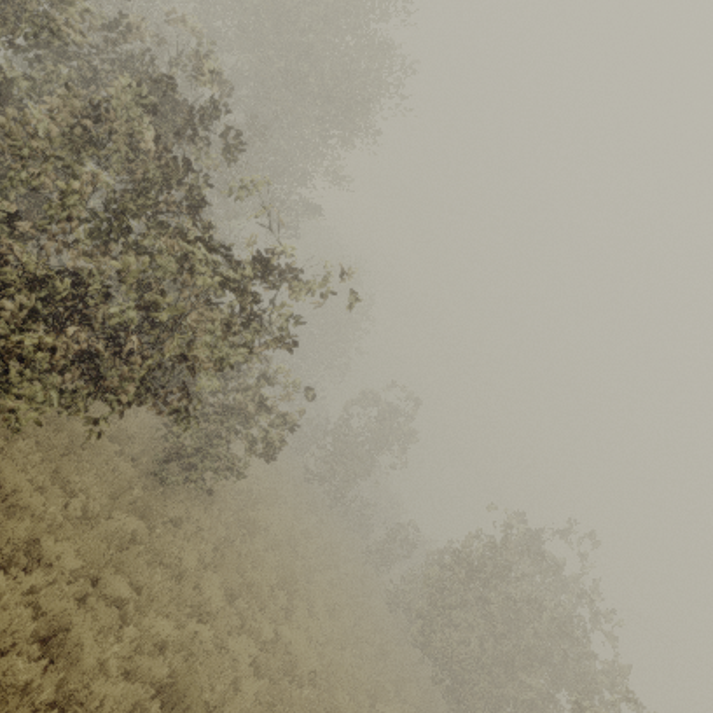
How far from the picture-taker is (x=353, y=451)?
29612 millimetres

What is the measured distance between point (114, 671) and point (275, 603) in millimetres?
6869

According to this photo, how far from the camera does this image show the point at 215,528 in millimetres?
14146

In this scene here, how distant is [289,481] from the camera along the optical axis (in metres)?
26.7

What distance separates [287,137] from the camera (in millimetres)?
23809

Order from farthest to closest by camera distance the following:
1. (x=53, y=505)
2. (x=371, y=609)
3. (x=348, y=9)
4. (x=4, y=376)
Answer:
(x=371, y=609), (x=348, y=9), (x=53, y=505), (x=4, y=376)

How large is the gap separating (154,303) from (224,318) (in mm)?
911

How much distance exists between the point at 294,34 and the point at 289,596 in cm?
1926

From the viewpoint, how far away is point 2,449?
8757 millimetres

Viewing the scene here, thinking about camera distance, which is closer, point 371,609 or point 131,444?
point 131,444

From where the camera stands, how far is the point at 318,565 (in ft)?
66.0

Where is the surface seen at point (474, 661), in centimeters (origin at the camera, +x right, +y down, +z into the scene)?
(358, 918, 1841)

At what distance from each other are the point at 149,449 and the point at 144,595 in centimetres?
531

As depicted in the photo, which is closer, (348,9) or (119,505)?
(119,505)

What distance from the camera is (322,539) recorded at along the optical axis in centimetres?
2286

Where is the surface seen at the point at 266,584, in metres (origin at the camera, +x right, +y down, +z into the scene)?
(-2.01, 4.93, 13.03)

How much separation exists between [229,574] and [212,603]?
1651 millimetres

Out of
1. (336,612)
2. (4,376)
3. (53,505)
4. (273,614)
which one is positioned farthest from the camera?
(336,612)

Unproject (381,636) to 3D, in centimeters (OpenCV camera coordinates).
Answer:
(77, 874, 1897)

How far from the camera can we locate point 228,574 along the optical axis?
480 inches

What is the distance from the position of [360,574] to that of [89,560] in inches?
678

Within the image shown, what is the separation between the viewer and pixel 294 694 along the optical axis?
11.1m

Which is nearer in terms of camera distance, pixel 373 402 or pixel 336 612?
pixel 336 612
